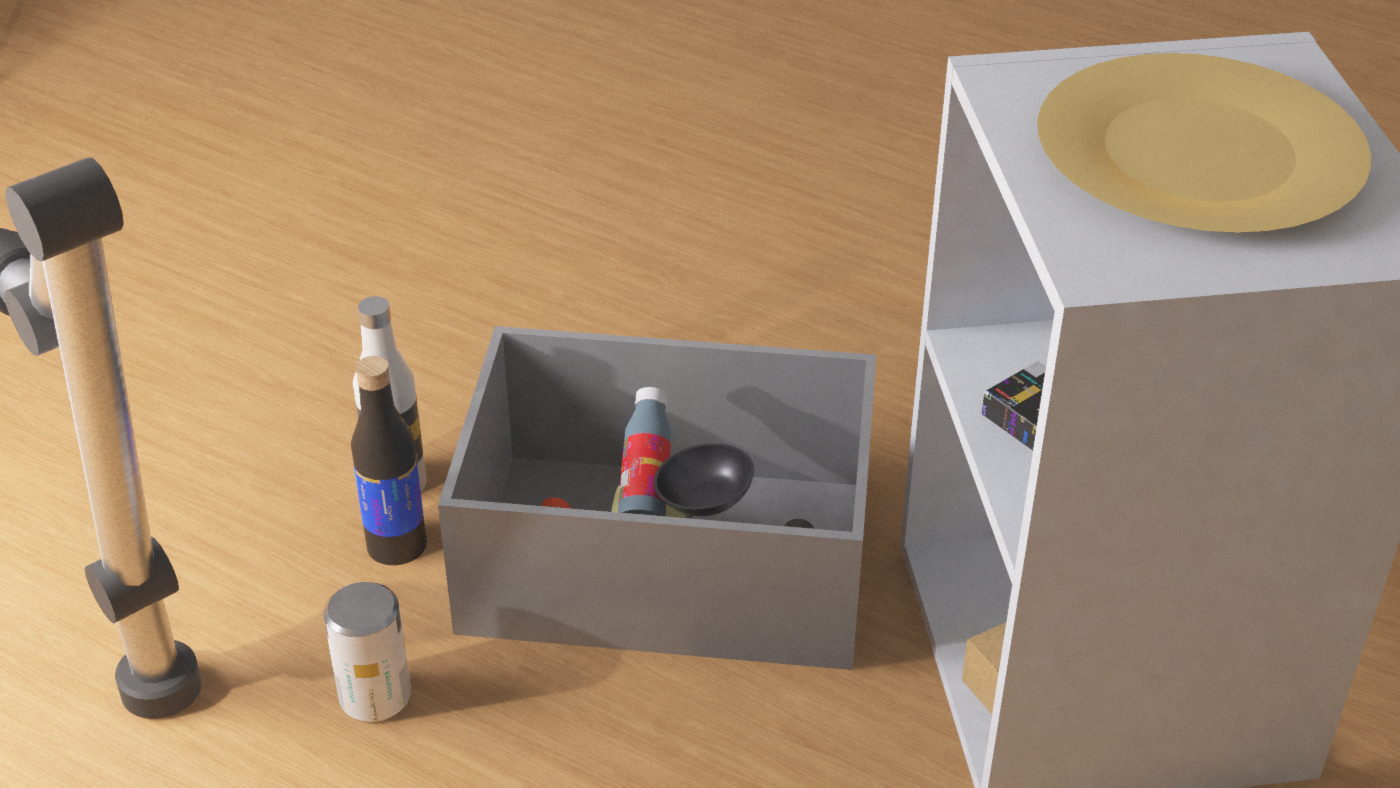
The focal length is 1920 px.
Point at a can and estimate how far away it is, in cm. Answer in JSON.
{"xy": [368, 651], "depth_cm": 167.9}
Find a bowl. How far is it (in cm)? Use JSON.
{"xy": [704, 479], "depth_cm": 181.3}
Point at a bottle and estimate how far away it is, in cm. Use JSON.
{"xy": [645, 454], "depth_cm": 180.3}
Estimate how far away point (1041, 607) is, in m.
1.50
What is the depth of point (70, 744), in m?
1.72
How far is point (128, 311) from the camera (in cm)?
220.5
